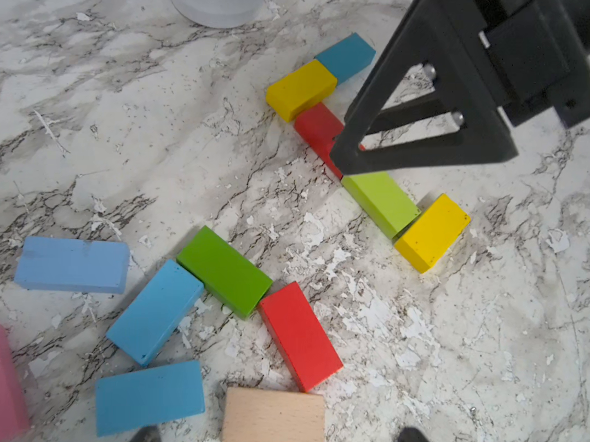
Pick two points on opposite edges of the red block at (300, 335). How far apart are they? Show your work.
True span ≈ 3.1 cm
Endpoints: (278, 348), (321, 325)
Apparent span = sqrt((321 - 278)^2 + (348 - 325)^2) = 49 px
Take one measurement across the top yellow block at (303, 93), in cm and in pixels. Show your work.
True span ≈ 3.4 cm
Endpoints: (290, 73), (312, 106)
Apparent span = sqrt((312 - 290)^2 + (106 - 73)^2) = 40 px
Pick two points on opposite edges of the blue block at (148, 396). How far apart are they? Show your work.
True span ≈ 5.8 cm
Endpoints: (96, 408), (202, 385)
Apparent span = sqrt((202 - 96)^2 + (408 - 385)^2) = 108 px
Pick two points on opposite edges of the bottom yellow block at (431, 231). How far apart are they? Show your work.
True span ≈ 3.1 cm
Endpoints: (416, 218), (448, 247)
Apparent span = sqrt((448 - 416)^2 + (247 - 218)^2) = 43 px
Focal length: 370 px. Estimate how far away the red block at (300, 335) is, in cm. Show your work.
Distance = focal length * true span / apparent span = 370 * 3.1 / 49 = 23.4 cm
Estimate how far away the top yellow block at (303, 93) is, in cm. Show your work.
Distance = focal length * true span / apparent span = 370 * 3.4 / 40 = 31.4 cm
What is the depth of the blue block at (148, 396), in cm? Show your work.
Distance = focal length * true span / apparent span = 370 * 5.8 / 108 = 19.9 cm
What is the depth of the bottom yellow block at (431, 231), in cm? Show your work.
Distance = focal length * true span / apparent span = 370 * 3.1 / 43 = 26.7 cm
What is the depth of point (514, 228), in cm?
31.9
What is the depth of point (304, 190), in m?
0.297
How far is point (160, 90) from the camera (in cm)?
31.0
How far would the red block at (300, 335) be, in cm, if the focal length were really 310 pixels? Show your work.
Distance = focal length * true span / apparent span = 310 * 3.1 / 49 = 19.6 cm
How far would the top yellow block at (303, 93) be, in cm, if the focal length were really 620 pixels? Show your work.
Distance = focal length * true span / apparent span = 620 * 3.4 / 40 = 52.7 cm
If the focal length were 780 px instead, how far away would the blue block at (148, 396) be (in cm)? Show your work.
Distance = focal length * true span / apparent span = 780 * 5.8 / 108 = 41.9 cm
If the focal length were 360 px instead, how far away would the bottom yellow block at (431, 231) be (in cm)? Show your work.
Distance = focal length * true span / apparent span = 360 * 3.1 / 43 = 26.0 cm
